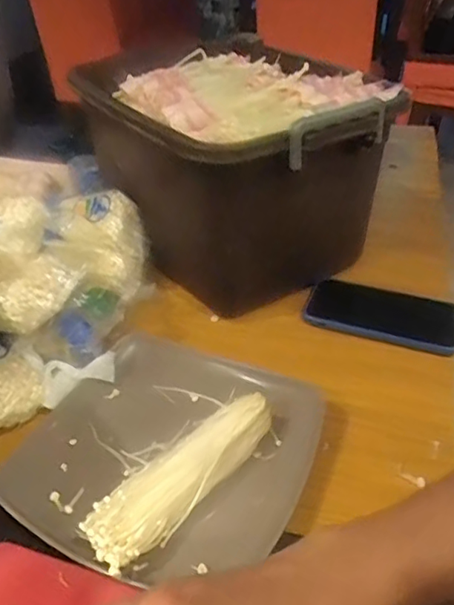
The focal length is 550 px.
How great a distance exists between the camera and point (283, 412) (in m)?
0.436

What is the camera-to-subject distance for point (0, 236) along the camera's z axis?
46.5 cm

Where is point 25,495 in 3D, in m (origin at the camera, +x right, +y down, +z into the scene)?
(-0.140, 0.134, 0.371)

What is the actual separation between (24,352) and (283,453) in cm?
23.4

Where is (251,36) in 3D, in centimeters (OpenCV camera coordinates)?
(8.9, -99.5, 209.5)

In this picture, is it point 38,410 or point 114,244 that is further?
point 114,244

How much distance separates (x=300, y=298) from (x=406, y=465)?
0.671ft

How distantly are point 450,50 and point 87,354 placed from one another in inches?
74.38

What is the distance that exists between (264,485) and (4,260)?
0.289m

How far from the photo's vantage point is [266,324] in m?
0.533

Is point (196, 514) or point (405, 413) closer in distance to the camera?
point (196, 514)

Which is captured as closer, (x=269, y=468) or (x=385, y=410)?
(x=269, y=468)

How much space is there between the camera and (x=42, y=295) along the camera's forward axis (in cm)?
45.5

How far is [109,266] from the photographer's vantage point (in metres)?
0.529

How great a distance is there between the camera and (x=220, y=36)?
7.387ft

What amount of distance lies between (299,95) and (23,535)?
1.471ft

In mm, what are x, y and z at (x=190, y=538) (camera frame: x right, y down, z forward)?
(-24, 155, 354)

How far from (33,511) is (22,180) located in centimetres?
49.8

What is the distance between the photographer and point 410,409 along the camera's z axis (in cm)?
44.9

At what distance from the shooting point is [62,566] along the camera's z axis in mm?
334

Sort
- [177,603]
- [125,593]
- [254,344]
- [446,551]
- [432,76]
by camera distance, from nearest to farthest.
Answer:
[177,603] → [446,551] → [125,593] → [254,344] → [432,76]

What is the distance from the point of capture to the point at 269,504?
38.4 centimetres

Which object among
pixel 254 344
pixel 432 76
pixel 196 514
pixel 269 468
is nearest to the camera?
pixel 196 514
